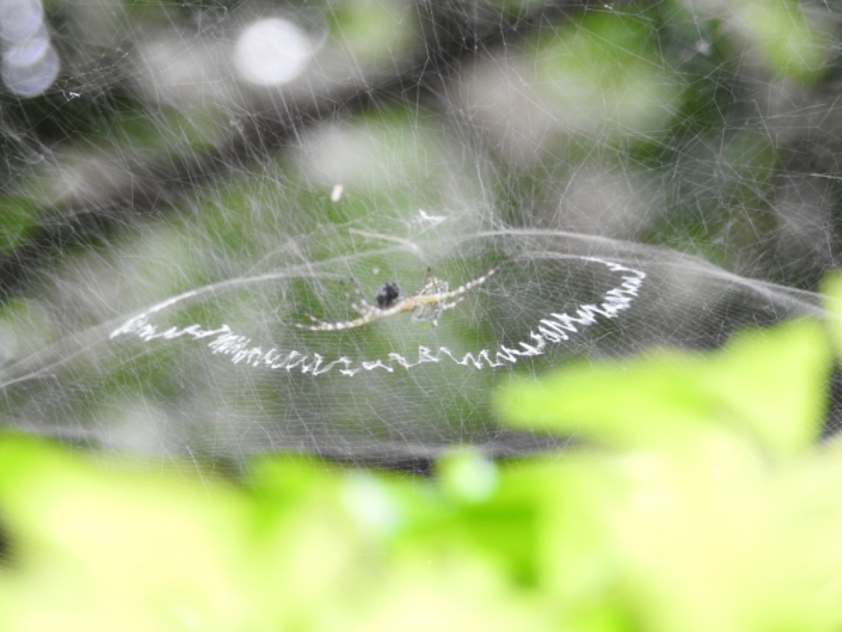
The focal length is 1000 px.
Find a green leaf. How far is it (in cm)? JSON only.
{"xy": [686, 393], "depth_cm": 19.0}
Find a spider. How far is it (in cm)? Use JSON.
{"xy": [397, 305], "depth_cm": 17.9}
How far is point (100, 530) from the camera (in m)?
0.187
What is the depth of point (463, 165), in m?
0.172
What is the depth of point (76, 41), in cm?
16.1
